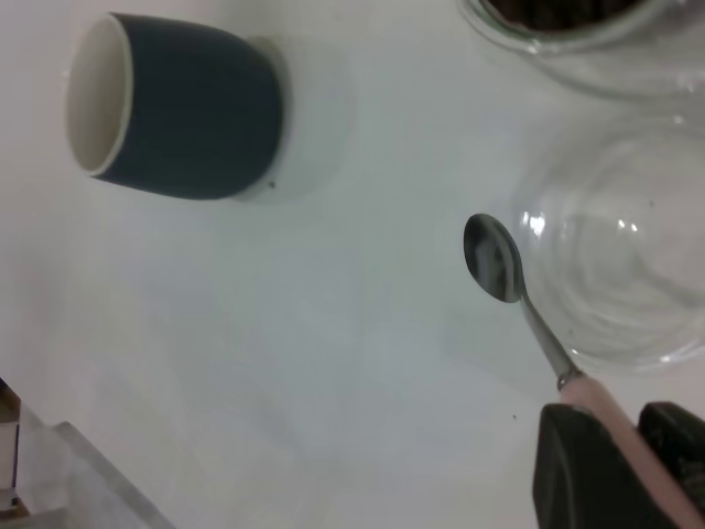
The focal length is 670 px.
which farther the spot at (336, 141) or the spot at (519, 433): The spot at (336, 141).
dist the spot at (514, 455) to the spot at (610, 103): 5.4 in.
3D dist the spot at (519, 433) to the spot at (202, 475): 9.6 in.
the spot at (610, 103) depth value: 9.4 in.
depth to the spot at (227, 334): 16.3 in.
depth at the spot at (560, 24): 6.7 in.
the spot at (202, 475) depth (from camera): 17.2 in.
